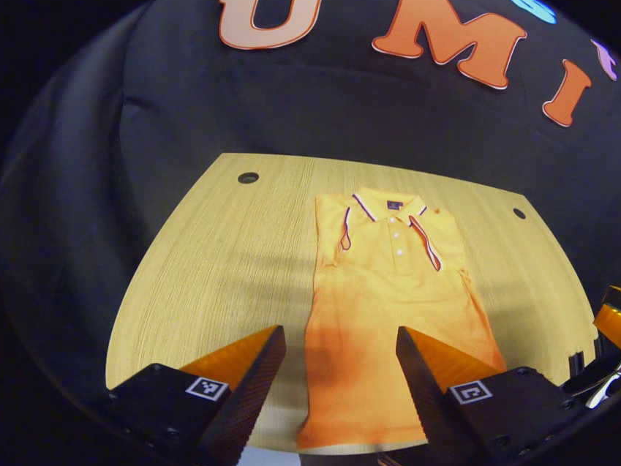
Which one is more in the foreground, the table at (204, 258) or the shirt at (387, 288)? shirt
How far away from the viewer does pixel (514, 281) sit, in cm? 35.0
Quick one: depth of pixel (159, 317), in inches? 12.6
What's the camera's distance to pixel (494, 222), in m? 0.495
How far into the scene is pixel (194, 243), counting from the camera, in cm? 44.6
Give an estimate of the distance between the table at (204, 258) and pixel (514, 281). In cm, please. 64.5
